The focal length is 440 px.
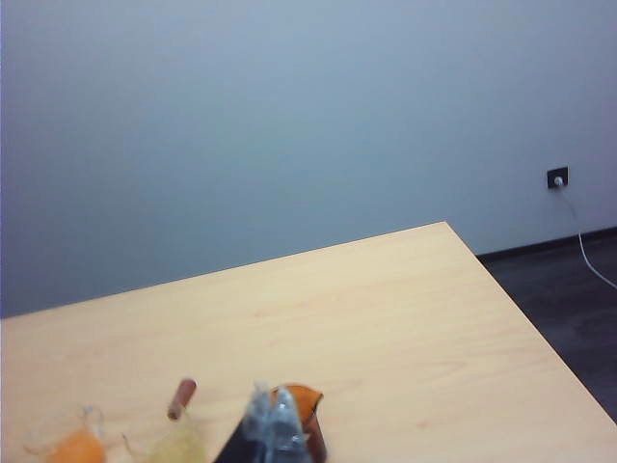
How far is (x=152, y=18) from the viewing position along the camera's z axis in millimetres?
1519

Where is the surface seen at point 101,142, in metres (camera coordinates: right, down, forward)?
(-0.804, -0.332, 1.668)

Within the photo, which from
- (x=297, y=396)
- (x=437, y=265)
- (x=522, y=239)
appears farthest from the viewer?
(x=522, y=239)

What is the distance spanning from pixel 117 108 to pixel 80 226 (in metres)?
0.51

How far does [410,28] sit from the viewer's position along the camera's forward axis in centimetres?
163.7

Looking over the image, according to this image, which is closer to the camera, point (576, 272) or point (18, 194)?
point (18, 194)

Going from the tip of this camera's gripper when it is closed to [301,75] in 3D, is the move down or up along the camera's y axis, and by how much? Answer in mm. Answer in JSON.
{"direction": "up", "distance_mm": 618}

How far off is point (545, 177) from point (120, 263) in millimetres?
1873

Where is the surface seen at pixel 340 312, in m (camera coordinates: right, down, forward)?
(0.038, 0.117, 0.624)

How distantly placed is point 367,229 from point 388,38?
30.50 inches

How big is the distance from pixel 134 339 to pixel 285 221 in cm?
121.2

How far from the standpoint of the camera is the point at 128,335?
706mm

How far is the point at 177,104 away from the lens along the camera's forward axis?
164.0cm

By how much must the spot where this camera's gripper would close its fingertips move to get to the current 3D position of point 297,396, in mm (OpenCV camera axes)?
(-7, 118, 313)

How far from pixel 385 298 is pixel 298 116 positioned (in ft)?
4.00

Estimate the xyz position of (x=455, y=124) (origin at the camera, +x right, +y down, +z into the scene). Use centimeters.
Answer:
(58.1, -43.2, 180.6)

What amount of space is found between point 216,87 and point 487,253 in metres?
1.41

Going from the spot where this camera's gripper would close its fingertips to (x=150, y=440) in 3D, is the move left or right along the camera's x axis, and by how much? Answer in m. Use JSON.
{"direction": "left", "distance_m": 0.169}

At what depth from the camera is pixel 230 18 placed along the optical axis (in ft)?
5.06

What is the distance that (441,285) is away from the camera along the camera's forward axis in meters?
0.63

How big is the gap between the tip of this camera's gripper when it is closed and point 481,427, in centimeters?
37.1

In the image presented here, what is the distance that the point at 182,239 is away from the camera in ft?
6.05

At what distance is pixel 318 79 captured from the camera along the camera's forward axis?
5.469ft

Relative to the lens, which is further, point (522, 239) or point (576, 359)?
point (522, 239)

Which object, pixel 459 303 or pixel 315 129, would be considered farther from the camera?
pixel 315 129

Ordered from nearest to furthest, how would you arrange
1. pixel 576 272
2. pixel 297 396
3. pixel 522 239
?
pixel 297 396
pixel 576 272
pixel 522 239

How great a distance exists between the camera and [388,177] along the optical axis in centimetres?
186.5
